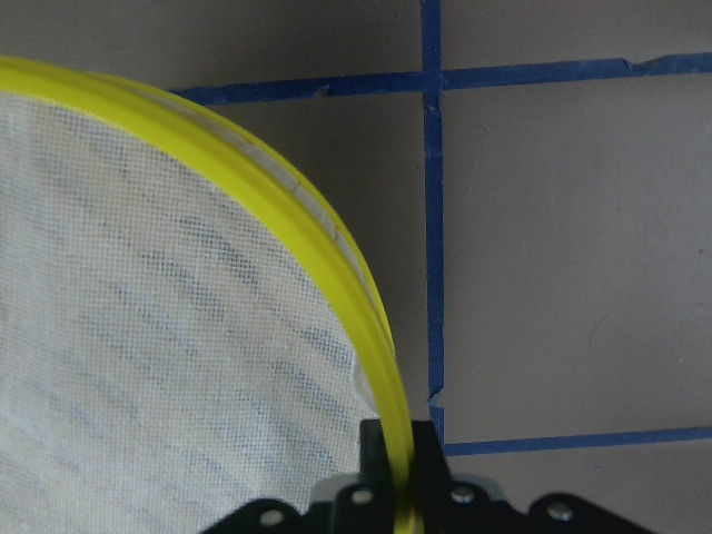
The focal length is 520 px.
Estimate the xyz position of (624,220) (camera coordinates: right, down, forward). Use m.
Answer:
(0.155, -0.027, 0.301)

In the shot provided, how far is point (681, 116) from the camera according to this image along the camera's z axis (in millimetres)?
282

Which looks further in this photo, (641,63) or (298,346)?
(641,63)

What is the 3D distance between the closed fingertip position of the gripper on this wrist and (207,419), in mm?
60

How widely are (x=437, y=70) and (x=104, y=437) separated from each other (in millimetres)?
229

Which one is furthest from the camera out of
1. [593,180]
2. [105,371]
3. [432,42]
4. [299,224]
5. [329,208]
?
[593,180]

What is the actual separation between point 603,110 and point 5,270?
0.285m

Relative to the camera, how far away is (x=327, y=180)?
0.961 feet

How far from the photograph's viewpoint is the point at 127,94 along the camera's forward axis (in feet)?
0.352

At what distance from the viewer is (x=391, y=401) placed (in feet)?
0.395

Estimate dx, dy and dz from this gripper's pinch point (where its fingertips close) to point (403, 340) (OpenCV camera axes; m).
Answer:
(0.016, -0.011, 0.165)

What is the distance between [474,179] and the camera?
29.3 centimetres

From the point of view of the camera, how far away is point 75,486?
17.5cm

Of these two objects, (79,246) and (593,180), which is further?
(593,180)

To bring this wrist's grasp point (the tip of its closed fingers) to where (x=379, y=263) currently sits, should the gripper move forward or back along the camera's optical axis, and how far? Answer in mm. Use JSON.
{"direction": "forward", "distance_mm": 148}

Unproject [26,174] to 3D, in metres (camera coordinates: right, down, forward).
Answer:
(-0.093, -0.026, 0.145)

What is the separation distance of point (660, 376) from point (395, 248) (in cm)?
19.4

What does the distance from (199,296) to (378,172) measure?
6.40 inches

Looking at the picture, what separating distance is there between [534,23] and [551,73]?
0.027m

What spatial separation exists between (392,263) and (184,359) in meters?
0.169

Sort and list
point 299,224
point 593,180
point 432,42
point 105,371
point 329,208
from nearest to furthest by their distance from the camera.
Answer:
point 299,224 < point 329,208 < point 105,371 < point 432,42 < point 593,180

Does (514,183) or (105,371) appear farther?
(514,183)

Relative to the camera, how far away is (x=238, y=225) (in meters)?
0.144

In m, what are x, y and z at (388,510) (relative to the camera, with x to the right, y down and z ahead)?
(0.006, 0.052, 0.110)

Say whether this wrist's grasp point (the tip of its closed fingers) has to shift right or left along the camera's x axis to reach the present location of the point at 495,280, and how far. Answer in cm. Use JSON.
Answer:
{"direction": "right", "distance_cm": 7.1}

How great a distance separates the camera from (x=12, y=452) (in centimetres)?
17.4

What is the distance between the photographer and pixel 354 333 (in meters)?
0.116
